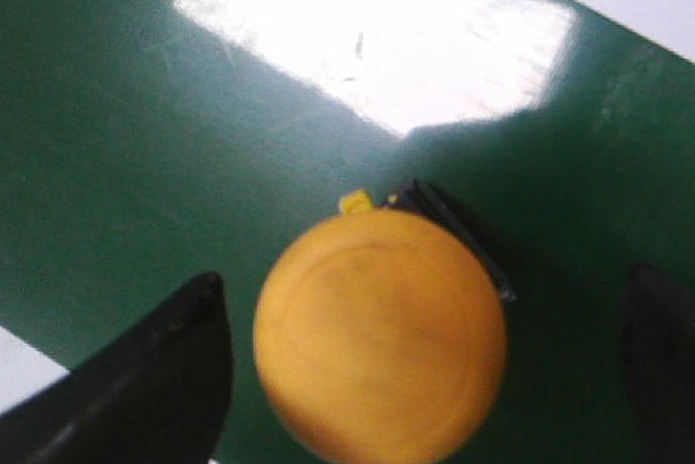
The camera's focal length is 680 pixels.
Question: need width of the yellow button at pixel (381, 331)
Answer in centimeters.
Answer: 3.8 centimeters.

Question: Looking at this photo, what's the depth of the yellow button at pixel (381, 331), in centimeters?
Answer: 9.7 centimeters.

